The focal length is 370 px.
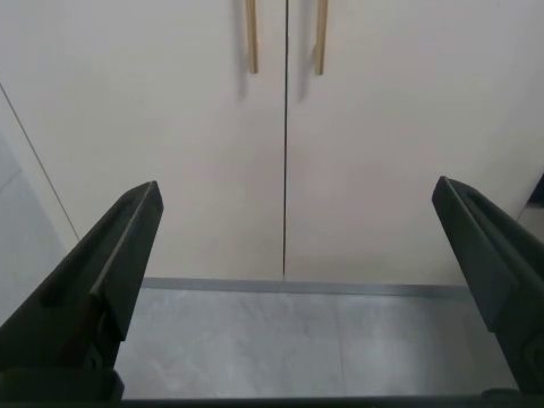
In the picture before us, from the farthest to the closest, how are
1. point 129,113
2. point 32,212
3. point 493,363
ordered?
point 493,363 > point 32,212 > point 129,113

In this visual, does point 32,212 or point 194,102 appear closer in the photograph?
point 194,102

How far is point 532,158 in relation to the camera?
0.55 m

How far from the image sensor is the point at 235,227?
0.68 m

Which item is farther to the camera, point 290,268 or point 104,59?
point 290,268

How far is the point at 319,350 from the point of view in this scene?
0.80 metres

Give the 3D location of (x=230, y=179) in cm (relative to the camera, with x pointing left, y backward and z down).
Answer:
(6.8, -60.1, -4.0)

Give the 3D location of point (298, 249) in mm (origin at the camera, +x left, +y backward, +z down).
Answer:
(-50, -710, 87)

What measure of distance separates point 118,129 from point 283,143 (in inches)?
9.70

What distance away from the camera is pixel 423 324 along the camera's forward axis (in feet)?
2.75

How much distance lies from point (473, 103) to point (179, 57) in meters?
0.39

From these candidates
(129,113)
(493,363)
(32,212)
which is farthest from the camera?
(493,363)

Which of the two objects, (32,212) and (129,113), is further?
(32,212)

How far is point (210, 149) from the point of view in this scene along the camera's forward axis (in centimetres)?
56.2

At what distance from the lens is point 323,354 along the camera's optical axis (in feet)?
2.61

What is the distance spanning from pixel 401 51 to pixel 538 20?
0.502 ft

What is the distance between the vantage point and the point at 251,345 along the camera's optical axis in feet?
2.69

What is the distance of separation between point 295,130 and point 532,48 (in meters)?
0.31

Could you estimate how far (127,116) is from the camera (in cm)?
53.1

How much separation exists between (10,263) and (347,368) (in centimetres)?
65.8

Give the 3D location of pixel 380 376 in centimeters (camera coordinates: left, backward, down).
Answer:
(-22.2, -75.4, 35.6)

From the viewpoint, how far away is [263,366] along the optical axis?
780 millimetres

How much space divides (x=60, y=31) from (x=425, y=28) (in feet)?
1.45
